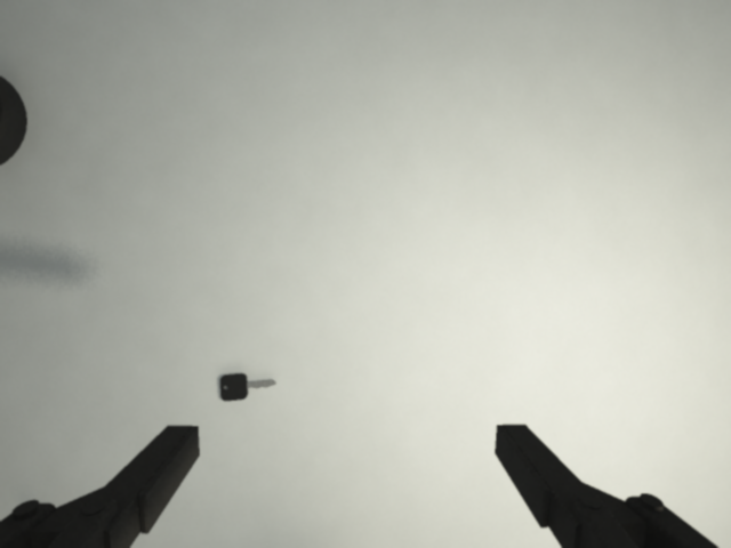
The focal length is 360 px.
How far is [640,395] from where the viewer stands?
1.185 ft

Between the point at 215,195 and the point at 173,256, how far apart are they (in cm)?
6.4

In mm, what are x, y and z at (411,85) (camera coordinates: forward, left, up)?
(339, -43, 177)

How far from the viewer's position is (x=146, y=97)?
0.312 m

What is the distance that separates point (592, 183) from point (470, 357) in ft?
0.694

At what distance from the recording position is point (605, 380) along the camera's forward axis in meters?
0.357

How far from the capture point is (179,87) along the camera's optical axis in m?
0.315

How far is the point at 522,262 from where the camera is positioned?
34.9cm

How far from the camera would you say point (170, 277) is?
31.2 cm

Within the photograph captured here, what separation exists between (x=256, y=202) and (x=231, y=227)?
1.23 inches

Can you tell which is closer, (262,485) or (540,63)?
(262,485)

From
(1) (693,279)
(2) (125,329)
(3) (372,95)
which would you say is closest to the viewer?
(2) (125,329)

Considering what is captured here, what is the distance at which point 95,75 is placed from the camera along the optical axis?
30.8cm

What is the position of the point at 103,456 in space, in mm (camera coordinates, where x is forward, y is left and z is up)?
(304, 221, -153)

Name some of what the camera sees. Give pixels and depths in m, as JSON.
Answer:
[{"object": "key", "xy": [240, 386], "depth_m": 0.315}]

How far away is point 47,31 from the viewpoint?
0.304 m

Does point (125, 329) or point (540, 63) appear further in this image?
point (540, 63)

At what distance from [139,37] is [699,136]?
21.48 inches
